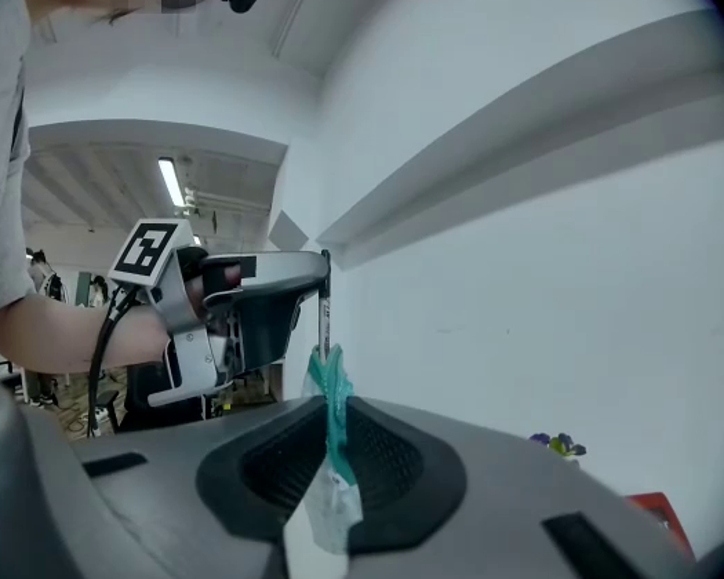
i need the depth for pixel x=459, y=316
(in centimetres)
around 53.7 centimetres
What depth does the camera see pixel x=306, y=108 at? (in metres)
around 1.235 metres
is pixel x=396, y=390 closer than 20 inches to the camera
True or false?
false
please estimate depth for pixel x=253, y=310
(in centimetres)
around 17.0 centimetres
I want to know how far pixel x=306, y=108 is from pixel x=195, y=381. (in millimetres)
around 1823 millimetres
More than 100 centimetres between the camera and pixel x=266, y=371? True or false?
true
